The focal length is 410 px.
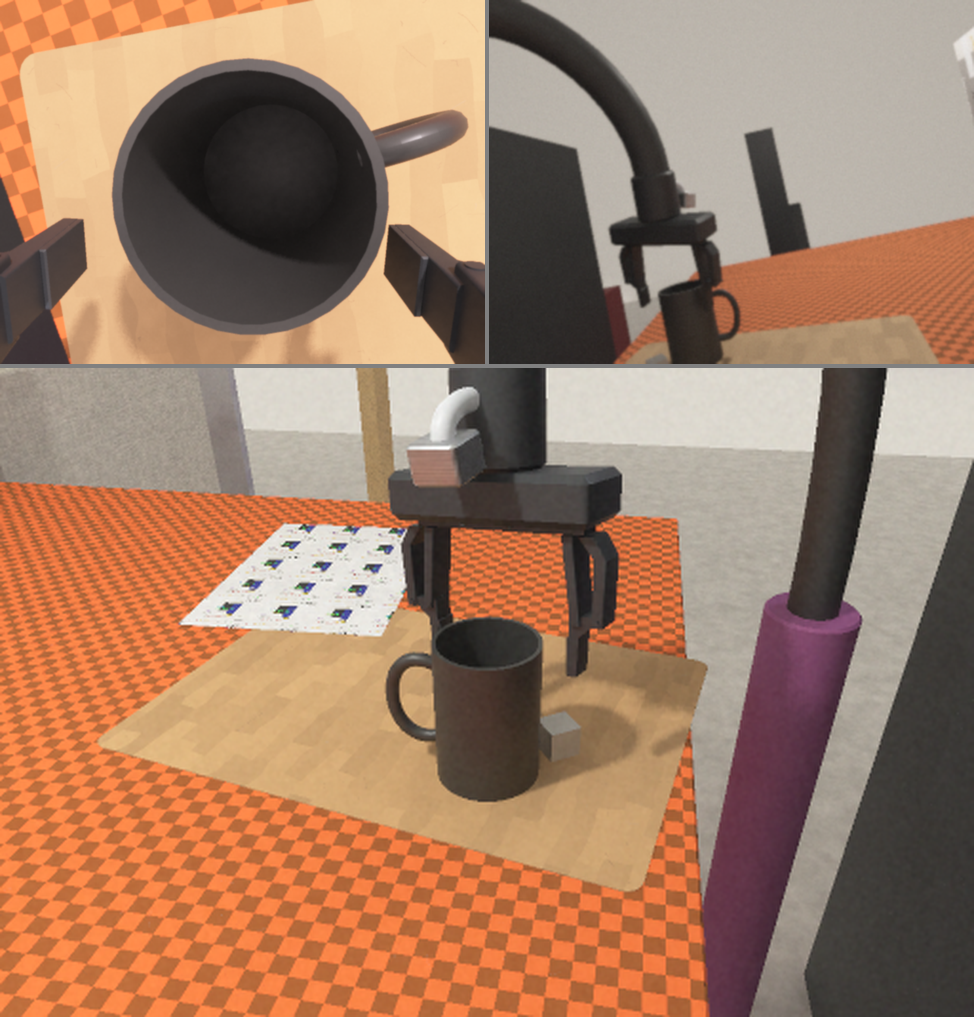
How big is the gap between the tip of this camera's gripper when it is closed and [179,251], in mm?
21

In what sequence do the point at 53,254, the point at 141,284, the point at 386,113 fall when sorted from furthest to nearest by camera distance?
the point at 141,284
the point at 386,113
the point at 53,254

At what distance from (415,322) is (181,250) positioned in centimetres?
13.9

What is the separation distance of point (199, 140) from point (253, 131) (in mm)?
36

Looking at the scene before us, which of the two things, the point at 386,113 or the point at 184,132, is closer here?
the point at 184,132

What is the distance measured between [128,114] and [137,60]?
1.15 inches

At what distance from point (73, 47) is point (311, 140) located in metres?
0.137

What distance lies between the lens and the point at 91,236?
0.762ft

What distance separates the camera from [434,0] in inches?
7.77

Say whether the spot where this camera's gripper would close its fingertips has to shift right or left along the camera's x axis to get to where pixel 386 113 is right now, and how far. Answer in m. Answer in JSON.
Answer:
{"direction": "right", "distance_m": 0.074}

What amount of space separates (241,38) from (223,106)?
0.057m

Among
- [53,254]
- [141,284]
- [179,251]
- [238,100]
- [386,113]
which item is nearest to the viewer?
[53,254]

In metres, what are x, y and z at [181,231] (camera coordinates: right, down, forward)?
(-0.023, 0.019, 0.156)

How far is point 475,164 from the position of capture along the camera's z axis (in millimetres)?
202

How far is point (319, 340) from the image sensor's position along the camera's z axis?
0.725ft

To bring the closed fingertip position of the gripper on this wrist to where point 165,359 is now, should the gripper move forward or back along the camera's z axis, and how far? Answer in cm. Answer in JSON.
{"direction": "forward", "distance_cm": 9.8}

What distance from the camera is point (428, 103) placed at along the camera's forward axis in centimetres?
20.2

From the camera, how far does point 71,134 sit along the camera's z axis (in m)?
0.228

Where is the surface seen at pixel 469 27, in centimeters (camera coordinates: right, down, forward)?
(10.8, -7.4, 19.6)

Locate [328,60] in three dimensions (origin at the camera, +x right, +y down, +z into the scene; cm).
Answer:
(4.3, -6.1, 20.6)

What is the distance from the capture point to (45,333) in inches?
27.96

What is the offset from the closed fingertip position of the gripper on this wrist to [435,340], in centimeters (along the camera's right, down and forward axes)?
(10.2, 6.0, 7.8)

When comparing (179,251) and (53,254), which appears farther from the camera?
(179,251)

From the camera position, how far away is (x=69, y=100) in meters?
0.226

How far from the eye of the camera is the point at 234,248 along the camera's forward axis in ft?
0.606

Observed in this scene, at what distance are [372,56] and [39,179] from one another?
191 mm

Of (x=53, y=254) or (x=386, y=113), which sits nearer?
(x=53, y=254)
